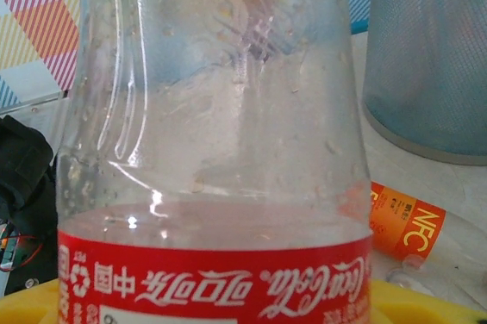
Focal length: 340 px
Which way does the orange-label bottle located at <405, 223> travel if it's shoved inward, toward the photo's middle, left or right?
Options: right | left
left
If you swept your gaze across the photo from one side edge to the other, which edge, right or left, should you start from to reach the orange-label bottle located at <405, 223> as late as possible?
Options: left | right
left
